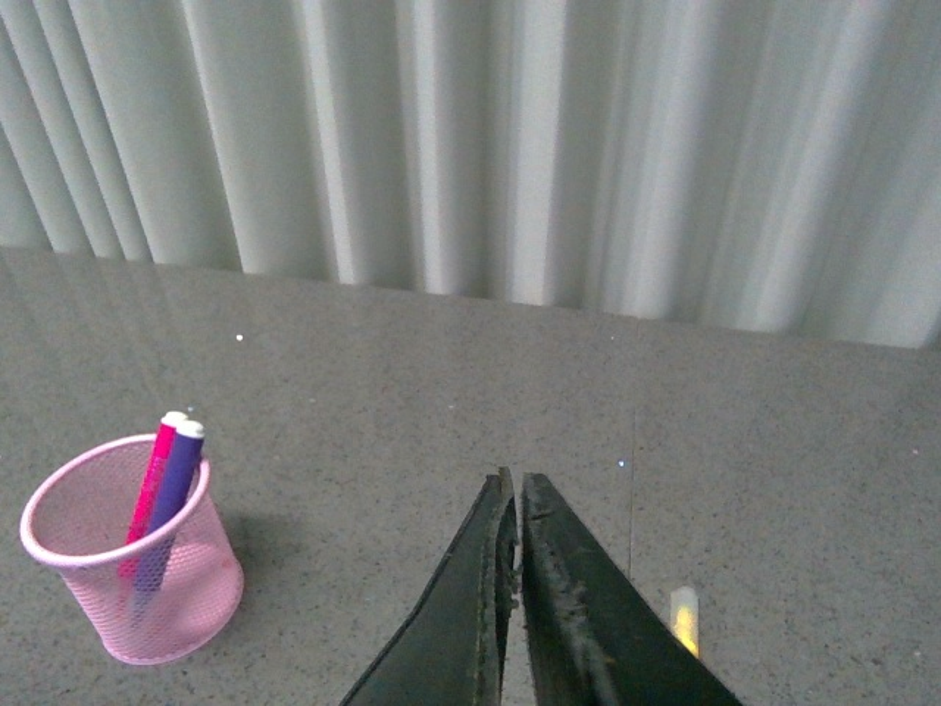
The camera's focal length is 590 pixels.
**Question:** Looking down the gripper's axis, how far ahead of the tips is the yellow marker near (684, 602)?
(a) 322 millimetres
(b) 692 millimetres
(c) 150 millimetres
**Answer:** c

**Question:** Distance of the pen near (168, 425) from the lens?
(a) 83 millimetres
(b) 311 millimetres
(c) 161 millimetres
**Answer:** b

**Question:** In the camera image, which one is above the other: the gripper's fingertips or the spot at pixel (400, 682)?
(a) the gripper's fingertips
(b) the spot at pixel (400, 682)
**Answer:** a

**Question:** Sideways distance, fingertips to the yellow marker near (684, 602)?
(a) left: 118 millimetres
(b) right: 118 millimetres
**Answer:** b

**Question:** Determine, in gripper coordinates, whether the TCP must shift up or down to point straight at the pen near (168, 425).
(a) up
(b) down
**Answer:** b

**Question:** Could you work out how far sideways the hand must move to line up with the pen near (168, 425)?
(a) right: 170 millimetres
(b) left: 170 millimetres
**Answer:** b

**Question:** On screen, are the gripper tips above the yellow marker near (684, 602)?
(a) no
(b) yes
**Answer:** b

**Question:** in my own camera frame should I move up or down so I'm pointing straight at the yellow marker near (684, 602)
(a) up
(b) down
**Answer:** b

